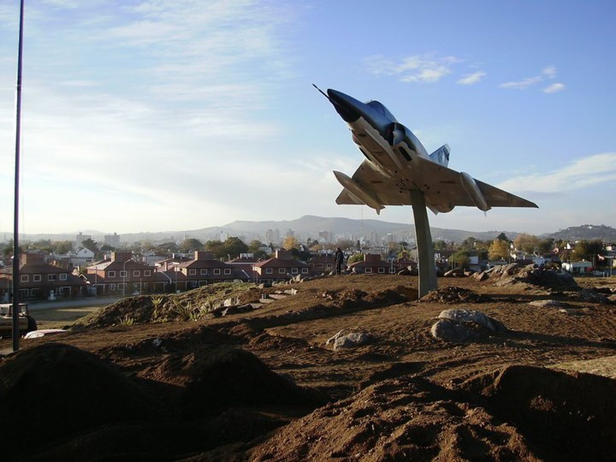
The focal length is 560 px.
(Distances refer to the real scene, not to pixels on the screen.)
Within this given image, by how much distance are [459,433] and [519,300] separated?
485 inches

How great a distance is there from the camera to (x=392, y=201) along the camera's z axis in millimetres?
19906

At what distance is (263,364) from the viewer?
704cm

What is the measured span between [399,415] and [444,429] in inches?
22.1

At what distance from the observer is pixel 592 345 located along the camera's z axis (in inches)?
402

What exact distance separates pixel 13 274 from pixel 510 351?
10.5 meters

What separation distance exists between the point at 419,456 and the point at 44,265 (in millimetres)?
56851

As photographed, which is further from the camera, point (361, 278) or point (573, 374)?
point (361, 278)

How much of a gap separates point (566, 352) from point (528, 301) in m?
5.79

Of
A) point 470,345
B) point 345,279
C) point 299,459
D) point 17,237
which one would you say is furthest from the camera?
point 345,279

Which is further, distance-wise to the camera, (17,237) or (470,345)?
(17,237)

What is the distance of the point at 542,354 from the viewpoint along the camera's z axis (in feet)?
31.1

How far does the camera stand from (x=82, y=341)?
1311 centimetres

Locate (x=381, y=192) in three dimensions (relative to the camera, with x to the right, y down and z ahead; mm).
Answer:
(2541, -1330, 19234)

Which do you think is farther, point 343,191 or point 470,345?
point 343,191

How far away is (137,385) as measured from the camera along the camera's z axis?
665 centimetres

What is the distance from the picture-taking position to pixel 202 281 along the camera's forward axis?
54250 mm

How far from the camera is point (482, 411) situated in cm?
468

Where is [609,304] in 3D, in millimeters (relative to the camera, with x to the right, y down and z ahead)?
(7886, 1914, 14609)

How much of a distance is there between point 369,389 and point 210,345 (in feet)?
20.0

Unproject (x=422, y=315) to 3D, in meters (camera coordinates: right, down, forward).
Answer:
(2.70, 1.99, 13.13)

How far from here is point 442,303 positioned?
15586mm

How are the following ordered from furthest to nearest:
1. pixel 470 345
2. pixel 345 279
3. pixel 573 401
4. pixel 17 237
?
pixel 345 279 > pixel 17 237 > pixel 470 345 > pixel 573 401
